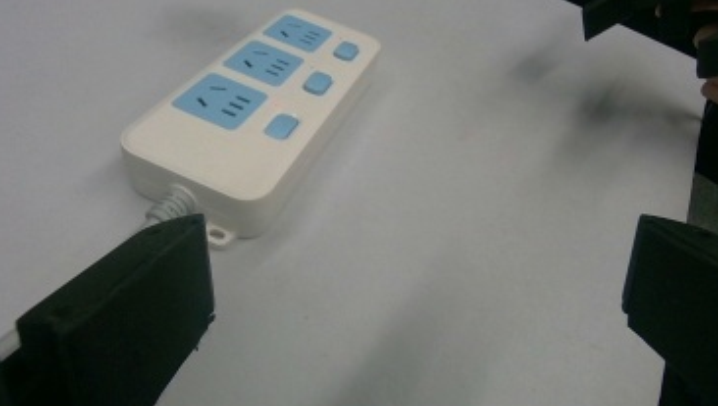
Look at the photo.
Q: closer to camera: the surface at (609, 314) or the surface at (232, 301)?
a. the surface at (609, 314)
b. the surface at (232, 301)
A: b.
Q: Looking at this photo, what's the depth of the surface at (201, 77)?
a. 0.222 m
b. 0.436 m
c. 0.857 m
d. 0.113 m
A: a.
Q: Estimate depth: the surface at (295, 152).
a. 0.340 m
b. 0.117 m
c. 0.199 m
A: c.
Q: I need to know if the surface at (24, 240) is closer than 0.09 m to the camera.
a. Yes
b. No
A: b.
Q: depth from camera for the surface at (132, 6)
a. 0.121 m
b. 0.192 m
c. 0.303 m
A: c.
